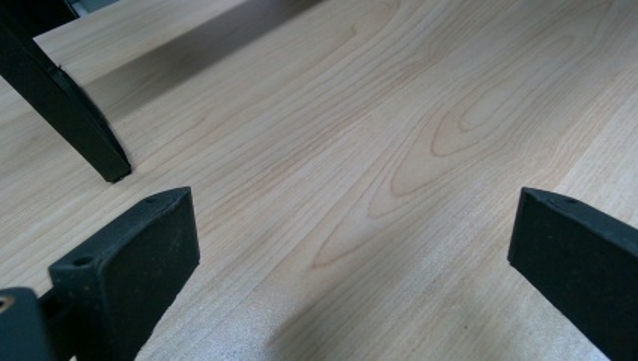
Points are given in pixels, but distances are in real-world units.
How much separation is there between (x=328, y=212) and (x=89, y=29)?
0.650 meters

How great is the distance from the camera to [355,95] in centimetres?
31.9

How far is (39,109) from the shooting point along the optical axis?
0.235m

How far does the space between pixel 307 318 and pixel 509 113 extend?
0.735ft

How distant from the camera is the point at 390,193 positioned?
23.6cm

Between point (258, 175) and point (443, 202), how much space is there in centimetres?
14.6

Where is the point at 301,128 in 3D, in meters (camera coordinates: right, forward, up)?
(-0.016, 0.302, 0.048)

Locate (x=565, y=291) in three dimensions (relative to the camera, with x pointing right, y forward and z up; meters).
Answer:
(0.059, 0.077, -0.026)

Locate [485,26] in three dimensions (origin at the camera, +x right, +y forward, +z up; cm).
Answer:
(18.3, 35.7, 17.0)

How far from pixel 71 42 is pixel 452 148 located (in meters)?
0.670

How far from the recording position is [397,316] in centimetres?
18.1

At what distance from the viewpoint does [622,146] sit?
8.87 inches

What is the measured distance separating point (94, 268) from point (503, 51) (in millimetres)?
372

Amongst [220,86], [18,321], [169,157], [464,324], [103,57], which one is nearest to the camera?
[18,321]

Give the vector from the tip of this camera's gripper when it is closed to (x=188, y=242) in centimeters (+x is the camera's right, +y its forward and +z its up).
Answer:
(-4.6, -2.2, -1.0)

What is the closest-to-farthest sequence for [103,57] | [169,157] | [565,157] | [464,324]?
1. [464,324]
2. [565,157]
3. [169,157]
4. [103,57]

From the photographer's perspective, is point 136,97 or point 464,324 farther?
point 136,97

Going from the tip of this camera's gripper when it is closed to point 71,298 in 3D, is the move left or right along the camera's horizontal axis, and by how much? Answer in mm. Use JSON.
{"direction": "left", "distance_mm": 55}

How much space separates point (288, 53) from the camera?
15.71 inches

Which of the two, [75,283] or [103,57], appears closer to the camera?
[75,283]

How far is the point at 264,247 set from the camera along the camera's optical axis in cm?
22.7

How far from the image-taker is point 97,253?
0.206 ft

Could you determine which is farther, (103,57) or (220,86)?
(103,57)

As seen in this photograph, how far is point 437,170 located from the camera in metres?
0.242

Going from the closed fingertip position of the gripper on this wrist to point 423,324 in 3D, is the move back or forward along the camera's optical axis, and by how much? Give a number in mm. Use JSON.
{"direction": "forward", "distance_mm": 63}

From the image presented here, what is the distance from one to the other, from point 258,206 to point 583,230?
8.22 inches

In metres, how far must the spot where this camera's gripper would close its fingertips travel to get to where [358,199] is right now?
0.127
